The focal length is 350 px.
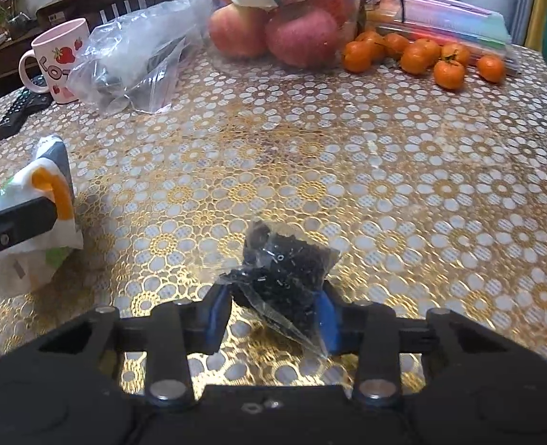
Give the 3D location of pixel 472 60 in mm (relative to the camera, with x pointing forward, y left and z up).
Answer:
(338, -233, 186)

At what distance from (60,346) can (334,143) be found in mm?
248

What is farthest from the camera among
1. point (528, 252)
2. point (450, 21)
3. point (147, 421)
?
point (450, 21)

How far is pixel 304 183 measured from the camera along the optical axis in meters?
0.25

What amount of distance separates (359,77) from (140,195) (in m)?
0.25

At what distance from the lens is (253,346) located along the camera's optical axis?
0.585 feet

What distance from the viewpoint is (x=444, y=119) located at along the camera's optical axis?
0.28m

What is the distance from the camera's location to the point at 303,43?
32.9 cm

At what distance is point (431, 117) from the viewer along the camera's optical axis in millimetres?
291

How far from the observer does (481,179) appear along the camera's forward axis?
23.6 cm

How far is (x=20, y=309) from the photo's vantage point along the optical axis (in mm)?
203

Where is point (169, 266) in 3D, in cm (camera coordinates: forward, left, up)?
(21.7, 6.5, -2.8)

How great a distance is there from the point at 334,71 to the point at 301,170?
0.542 feet

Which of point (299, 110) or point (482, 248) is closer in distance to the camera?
point (482, 248)

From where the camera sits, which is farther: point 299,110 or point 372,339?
point 299,110

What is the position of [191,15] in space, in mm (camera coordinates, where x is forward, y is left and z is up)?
(380, 102, 254)

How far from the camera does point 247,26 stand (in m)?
0.34

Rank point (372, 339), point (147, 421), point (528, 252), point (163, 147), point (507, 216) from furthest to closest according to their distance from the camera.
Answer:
1. point (163, 147)
2. point (507, 216)
3. point (528, 252)
4. point (372, 339)
5. point (147, 421)

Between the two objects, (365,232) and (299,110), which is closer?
(365,232)

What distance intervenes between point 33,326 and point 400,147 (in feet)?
0.99

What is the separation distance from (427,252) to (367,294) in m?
0.05

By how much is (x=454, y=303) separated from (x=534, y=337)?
56mm

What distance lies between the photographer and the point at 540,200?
0.21 metres
